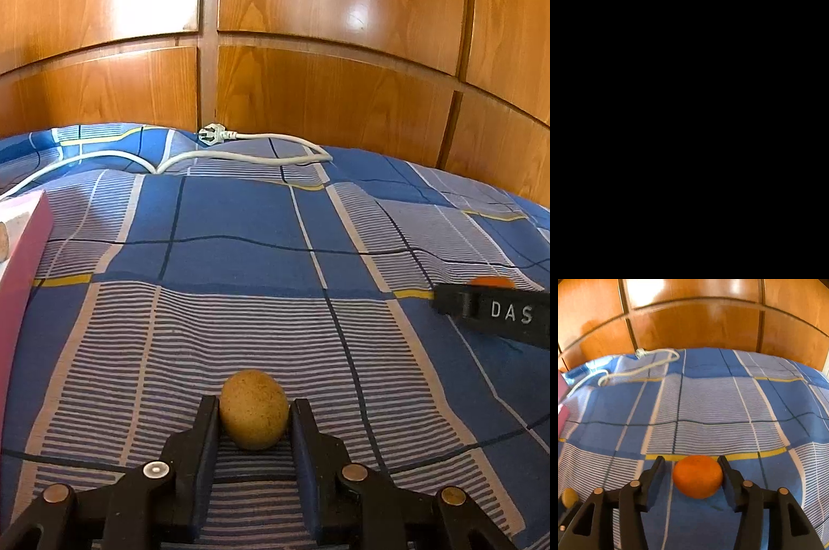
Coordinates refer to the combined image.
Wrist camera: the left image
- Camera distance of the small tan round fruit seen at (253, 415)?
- Roughly 4.1 inches.
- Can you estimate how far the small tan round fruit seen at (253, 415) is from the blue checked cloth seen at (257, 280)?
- Roughly 4.0 inches.
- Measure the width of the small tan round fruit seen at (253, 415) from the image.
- Roughly 0.9 inches.
